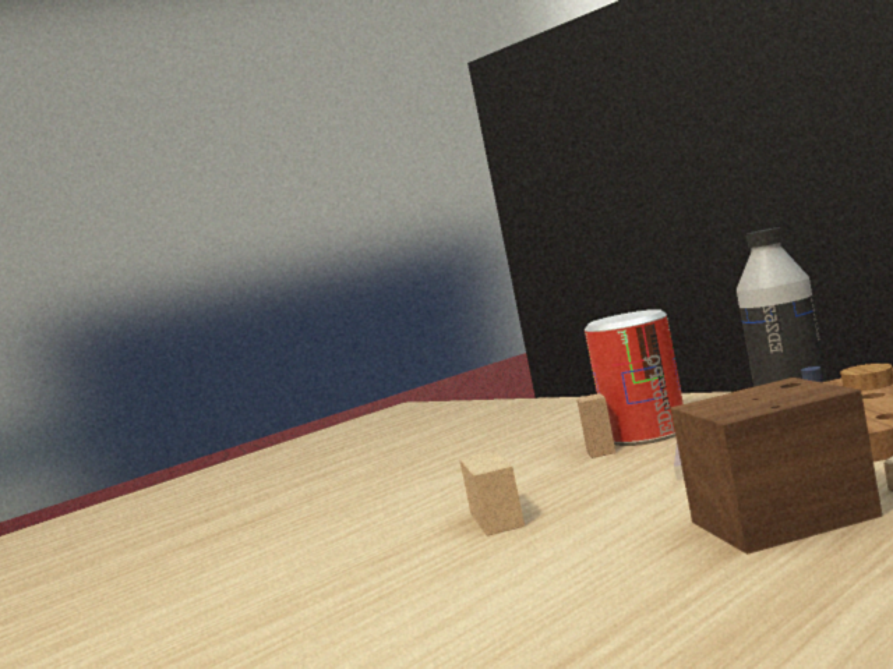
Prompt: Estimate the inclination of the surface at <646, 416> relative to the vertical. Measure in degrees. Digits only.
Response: 0

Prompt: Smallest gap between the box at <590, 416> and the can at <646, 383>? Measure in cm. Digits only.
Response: 0.6

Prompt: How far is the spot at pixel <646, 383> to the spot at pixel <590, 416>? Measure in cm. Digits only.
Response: 5.6

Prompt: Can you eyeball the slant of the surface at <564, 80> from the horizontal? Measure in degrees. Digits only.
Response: 90

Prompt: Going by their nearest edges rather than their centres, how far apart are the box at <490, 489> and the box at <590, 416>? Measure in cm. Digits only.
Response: 12.4

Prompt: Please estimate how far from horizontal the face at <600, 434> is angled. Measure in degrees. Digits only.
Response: 90

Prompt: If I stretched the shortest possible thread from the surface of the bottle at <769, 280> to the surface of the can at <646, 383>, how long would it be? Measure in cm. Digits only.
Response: 7.1

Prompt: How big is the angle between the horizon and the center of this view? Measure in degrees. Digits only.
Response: 5

